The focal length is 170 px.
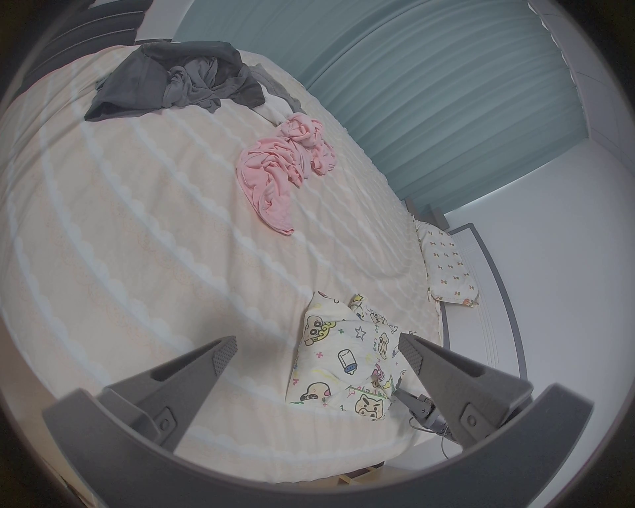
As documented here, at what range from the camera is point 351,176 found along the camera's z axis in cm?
62.2

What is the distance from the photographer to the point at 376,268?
46.9cm

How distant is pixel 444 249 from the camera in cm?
105.2

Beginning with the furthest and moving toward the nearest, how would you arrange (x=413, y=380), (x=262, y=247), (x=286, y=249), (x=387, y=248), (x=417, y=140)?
(x=417, y=140), (x=387, y=248), (x=413, y=380), (x=286, y=249), (x=262, y=247)

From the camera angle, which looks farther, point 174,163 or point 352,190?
point 352,190

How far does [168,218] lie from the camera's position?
0.538ft

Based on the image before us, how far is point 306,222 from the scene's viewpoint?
33.4 centimetres

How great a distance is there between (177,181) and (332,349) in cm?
30.6

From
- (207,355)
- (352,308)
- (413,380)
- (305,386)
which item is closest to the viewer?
(207,355)

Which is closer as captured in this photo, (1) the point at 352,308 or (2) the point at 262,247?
(2) the point at 262,247

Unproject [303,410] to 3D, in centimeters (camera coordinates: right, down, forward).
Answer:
(-1.8, 21.3, 18.3)

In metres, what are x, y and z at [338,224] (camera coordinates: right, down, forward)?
(0.053, -0.072, 0.415)

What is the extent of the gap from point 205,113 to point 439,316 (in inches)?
51.61

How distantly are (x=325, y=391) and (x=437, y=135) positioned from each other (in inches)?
65.74

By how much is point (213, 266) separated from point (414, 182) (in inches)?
68.26

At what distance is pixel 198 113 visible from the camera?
23.9 cm

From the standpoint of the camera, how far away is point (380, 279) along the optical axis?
0.459m

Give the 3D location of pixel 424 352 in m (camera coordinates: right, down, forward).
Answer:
(0.051, 0.047, 0.066)

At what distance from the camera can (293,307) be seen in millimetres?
246

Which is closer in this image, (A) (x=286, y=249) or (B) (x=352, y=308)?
(A) (x=286, y=249)

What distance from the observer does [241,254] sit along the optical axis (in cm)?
21.9

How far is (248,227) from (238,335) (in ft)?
0.495
